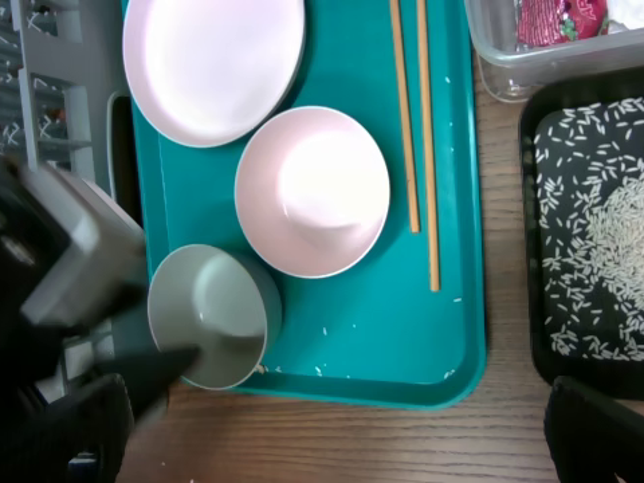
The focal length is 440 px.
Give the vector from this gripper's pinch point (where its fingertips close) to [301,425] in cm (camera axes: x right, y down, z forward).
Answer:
(-2.1, 12.9, 29.2)

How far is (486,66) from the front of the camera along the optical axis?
0.920ft

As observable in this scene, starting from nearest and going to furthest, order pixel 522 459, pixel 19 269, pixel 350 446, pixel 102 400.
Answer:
pixel 102 400
pixel 19 269
pixel 522 459
pixel 350 446

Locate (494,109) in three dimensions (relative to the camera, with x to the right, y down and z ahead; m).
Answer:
(0.119, -0.091, 0.294)

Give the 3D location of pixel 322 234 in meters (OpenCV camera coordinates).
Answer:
(0.001, -0.006, 0.348)

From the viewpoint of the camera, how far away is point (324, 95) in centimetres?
34.3

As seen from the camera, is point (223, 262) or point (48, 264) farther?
point (223, 262)

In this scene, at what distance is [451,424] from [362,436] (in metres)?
0.08

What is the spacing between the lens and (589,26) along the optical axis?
0.24 meters

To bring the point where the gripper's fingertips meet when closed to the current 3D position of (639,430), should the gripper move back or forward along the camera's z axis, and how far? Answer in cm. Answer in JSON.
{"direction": "back", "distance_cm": 2.8}

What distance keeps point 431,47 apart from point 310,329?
0.24 m

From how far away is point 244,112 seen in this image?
0.37m

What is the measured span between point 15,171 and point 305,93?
24.1 cm

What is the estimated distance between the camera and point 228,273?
1.295 feet

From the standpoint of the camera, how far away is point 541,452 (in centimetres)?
30.2

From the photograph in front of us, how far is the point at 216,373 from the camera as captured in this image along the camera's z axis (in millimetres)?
370

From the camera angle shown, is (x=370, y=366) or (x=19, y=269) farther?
(x=370, y=366)

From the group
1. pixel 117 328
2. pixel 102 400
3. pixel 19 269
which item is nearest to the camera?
pixel 102 400

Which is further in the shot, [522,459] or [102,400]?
[522,459]

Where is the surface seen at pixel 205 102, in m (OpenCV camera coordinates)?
(-0.102, -0.123, 0.387)

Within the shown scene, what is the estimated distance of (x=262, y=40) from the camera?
1.171ft

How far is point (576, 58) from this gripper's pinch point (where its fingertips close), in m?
0.19

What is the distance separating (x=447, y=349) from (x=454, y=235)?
8.5 centimetres

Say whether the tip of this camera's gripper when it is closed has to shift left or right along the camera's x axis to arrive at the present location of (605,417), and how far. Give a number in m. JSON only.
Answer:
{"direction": "right", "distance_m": 0.046}

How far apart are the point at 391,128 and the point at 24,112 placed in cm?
28.4

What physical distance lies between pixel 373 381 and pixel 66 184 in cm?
27.1

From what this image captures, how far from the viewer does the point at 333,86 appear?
339 mm
